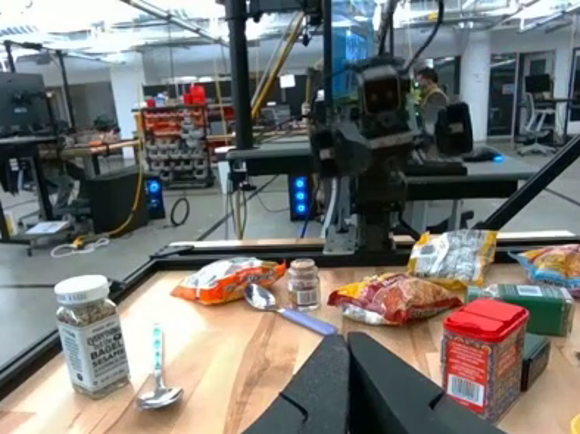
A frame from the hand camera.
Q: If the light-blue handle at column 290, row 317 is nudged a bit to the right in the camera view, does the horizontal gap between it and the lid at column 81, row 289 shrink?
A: No.
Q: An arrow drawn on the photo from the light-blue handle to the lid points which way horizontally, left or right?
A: Left.
